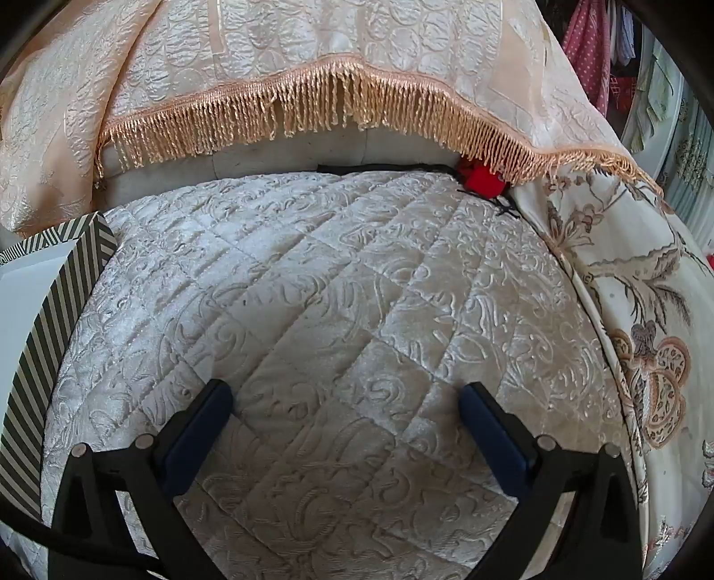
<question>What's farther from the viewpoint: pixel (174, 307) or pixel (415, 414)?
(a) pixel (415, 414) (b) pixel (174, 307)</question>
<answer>(b)</answer>
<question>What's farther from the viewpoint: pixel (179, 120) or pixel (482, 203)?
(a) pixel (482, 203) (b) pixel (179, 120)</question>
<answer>(a)</answer>
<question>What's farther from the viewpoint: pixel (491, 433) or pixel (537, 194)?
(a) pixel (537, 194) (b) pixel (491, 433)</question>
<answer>(a)</answer>
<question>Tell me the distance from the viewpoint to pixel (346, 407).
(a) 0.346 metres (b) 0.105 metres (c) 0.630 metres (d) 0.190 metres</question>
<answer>(b)</answer>
